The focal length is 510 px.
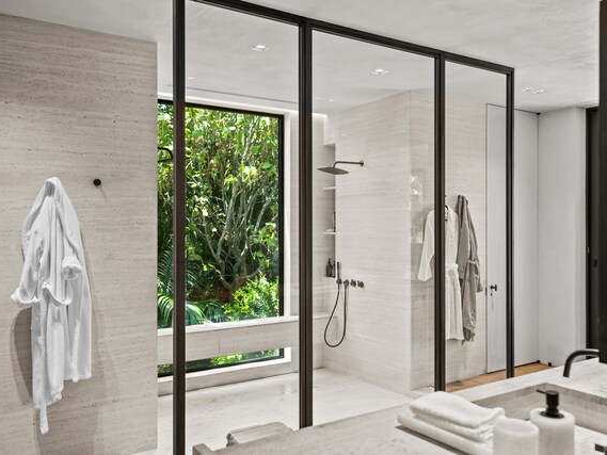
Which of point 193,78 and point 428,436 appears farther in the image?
point 193,78

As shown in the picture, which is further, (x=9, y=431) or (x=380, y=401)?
(x=380, y=401)

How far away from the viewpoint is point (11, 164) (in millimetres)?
2665

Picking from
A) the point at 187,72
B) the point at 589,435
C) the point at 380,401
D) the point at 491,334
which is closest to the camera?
the point at 589,435

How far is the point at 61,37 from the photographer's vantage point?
9.09ft

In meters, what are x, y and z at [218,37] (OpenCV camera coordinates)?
(-0.45, -1.00, 2.70)

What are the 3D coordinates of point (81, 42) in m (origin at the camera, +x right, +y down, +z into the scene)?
(-1.23, -1.03, 2.83)

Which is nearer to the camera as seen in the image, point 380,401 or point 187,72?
point 187,72

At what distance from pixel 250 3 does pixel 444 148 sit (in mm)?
1627

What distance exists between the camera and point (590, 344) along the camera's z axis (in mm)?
5068

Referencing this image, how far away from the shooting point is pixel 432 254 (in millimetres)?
3456

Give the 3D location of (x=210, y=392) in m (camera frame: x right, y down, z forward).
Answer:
(-0.49, 0.88, 2.71)

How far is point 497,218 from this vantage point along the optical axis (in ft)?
12.5

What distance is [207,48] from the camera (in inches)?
106

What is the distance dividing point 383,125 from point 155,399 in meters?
2.15

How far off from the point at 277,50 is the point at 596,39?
199 centimetres

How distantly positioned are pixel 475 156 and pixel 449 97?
47 centimetres

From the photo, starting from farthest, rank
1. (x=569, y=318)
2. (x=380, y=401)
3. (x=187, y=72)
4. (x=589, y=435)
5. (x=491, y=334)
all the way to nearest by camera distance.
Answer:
(x=569, y=318)
(x=491, y=334)
(x=380, y=401)
(x=187, y=72)
(x=589, y=435)

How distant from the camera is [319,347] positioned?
2.97 meters

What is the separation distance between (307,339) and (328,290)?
12.1 inches

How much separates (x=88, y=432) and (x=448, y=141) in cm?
290

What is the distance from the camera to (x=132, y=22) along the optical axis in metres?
2.76

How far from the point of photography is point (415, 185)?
11.1 feet
